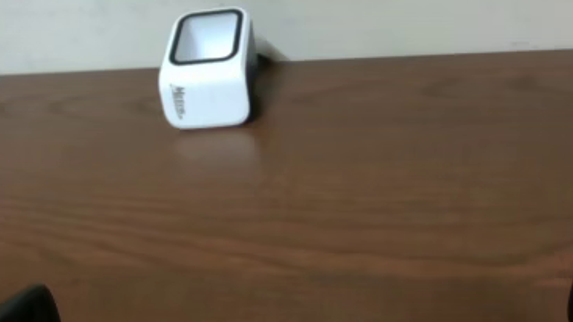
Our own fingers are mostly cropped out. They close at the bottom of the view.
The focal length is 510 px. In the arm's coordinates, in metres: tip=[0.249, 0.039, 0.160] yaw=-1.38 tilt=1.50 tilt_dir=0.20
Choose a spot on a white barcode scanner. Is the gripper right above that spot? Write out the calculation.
White barcode scanner: pixel (208, 63)
Spot straight below the gripper: below the picture
Error right in the picture ≈ -0.103 m
Error up in the picture ≈ 0.399 m
Picture right, in the arm's axes = (cos(yaw), sin(yaw)) = (cos(-1.38), sin(-1.38)) = (0.190, -0.982)
Picture up, in the arm's axes = (-sin(yaw), cos(yaw)) = (0.982, 0.190)
Move = error right × picture right + error up × picture up = -0.103 × (0.190, -0.982) + 0.399 × (0.982, 0.190) = (0.372, 0.177) m
Target = tip + move = (0.249, 0.039) + (0.372, 0.177) = (0.621, 0.216) m
Distance to move = √(0.372² + 0.177²) = 0.412 m
Lined up (within 0.02 m)? 0.412 ≥ 0.02, so no
